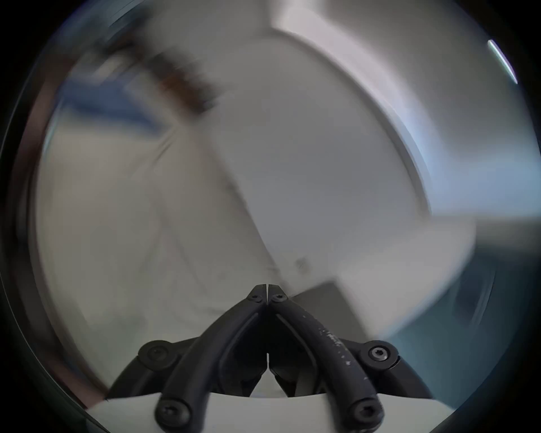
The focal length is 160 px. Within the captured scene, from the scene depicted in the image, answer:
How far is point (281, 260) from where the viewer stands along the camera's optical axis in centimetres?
150.7

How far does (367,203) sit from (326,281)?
911mm

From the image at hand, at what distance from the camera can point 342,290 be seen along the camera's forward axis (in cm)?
135.6

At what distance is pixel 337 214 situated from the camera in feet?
4.844

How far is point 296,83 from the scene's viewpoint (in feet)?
4.730

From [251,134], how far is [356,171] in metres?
1.140

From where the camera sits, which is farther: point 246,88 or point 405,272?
point 246,88

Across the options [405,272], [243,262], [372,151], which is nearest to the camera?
[243,262]

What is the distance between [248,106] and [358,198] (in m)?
1.527

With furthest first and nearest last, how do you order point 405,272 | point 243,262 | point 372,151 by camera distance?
1. point 372,151
2. point 405,272
3. point 243,262

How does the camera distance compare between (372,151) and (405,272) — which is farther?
(372,151)

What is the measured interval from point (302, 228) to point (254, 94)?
1580 millimetres

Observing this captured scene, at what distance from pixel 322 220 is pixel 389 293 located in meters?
0.976

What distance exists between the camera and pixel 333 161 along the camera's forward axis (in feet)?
4.801

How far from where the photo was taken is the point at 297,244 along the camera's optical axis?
149.9 centimetres

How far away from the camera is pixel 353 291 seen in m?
1.287

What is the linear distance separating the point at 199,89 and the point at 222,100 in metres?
0.372

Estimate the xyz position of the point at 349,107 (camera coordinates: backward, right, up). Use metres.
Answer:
(-1.427, 0.920, 1.276)

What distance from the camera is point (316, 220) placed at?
1.487 metres

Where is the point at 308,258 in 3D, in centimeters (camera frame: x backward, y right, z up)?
(-150.2, 36.6, -40.9)

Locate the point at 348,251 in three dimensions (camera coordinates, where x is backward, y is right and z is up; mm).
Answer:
(-1488, 800, -347)

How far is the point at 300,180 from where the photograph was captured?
148.1cm
